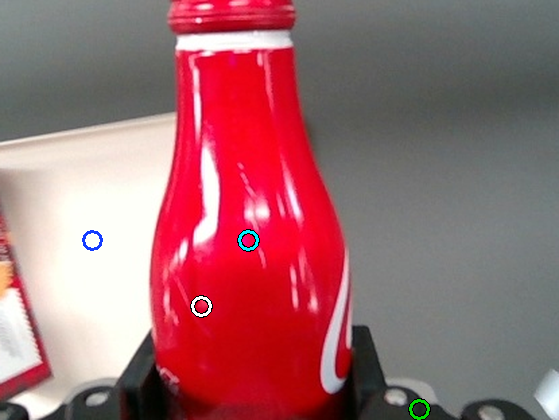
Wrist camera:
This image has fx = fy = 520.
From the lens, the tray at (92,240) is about 0.490 m away.
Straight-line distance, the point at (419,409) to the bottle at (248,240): 0.048 m.
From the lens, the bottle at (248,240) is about 0.109 m away.
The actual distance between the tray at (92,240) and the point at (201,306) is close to 0.409 m.
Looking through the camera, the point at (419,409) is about 0.105 m away.
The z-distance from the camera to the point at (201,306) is 0.113 m.
